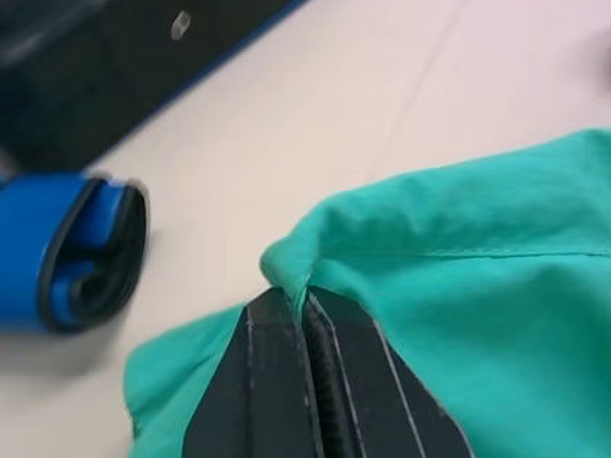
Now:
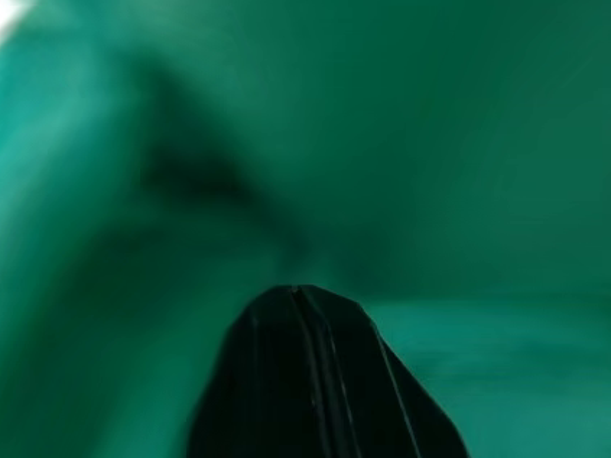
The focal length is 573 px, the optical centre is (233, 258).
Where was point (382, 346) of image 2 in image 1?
on the gripper
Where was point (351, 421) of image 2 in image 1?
on the gripper
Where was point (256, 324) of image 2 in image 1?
on the gripper
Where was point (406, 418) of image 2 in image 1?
on the gripper
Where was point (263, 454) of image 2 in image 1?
on the gripper
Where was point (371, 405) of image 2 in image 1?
on the gripper
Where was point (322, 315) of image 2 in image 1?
on the gripper
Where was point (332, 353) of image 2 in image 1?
on the gripper
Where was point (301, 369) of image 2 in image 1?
on the gripper
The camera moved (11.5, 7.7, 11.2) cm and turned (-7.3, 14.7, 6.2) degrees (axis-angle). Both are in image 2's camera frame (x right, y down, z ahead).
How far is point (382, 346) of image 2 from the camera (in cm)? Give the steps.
Same point in image 1: it moves with the camera, so can't triangulate
Estimated depth: about 7.6 cm
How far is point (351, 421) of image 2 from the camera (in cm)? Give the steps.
Same point in image 1: it moves with the camera, so can't triangulate
Estimated depth: about 6.3 cm
